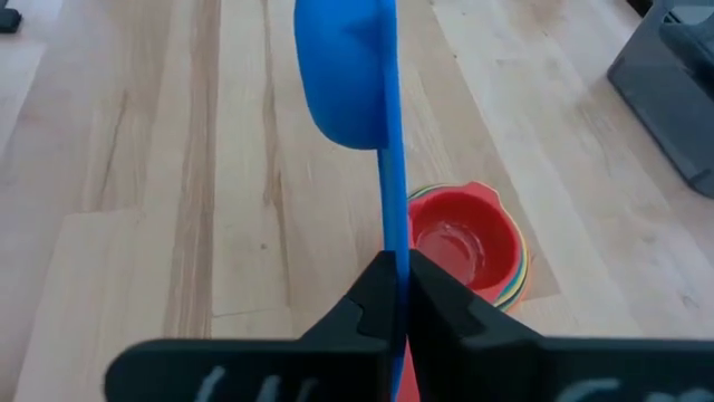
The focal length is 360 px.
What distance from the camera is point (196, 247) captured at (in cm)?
23.2

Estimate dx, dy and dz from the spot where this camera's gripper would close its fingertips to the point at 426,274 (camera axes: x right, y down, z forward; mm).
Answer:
(5, -2, -23)

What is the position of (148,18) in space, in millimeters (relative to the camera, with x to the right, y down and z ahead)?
(-200, -174, 339)

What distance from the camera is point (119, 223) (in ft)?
0.762

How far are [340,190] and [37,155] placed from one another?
21.3 centimetres

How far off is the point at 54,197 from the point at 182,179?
0.259 ft

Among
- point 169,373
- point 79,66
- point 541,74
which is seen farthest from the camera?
point 541,74

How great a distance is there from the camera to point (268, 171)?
26.9 cm

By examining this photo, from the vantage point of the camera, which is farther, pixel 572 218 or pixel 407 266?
pixel 572 218

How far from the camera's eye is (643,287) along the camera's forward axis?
261 millimetres

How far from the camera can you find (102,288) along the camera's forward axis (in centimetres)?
21.1

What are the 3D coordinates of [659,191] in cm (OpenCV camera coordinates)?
(26.2, -1.0, 31.3)

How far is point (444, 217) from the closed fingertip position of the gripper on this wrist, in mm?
99

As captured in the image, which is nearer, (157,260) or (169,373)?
(169,373)

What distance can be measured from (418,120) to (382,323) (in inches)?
10.85

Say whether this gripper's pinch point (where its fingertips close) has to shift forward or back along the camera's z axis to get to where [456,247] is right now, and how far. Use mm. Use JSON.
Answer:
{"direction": "forward", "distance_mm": 92}

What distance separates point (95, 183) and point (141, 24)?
179 mm

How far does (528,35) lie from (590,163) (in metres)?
0.184

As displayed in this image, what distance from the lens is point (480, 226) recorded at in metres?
0.199

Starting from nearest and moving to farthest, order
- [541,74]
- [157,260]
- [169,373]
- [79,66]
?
[169,373] → [157,260] → [79,66] → [541,74]

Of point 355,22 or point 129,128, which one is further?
point 129,128

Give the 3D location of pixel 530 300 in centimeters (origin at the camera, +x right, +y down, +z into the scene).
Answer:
(11.6, 6.6, 24.4)

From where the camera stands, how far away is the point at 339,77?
7.8 cm

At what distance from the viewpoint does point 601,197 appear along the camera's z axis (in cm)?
30.1

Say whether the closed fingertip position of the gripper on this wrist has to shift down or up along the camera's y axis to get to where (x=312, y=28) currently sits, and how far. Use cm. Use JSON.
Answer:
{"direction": "up", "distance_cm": 5.5}

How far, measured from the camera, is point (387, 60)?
7.4 centimetres
